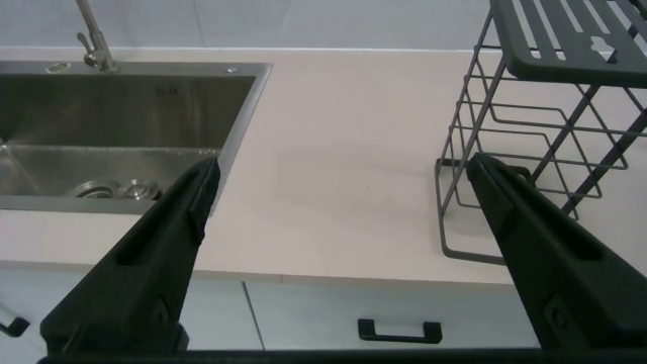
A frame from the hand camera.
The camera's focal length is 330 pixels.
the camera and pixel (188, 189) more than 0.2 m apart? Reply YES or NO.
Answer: NO.
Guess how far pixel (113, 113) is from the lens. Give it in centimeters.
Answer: About 67.5 cm.
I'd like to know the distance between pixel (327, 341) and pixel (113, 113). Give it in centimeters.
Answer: About 60.6 cm.
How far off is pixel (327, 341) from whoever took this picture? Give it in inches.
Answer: About 17.6 in.
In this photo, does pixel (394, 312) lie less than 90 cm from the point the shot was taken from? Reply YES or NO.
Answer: YES.
